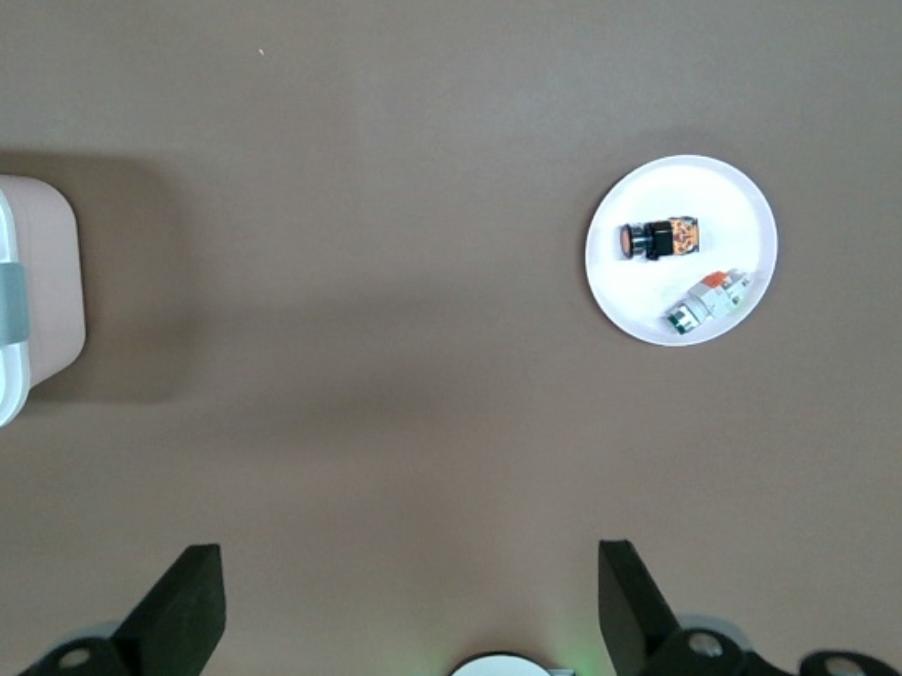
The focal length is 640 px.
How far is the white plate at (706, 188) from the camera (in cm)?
61.6
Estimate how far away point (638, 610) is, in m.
0.117
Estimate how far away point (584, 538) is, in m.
0.698
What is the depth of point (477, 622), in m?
0.724
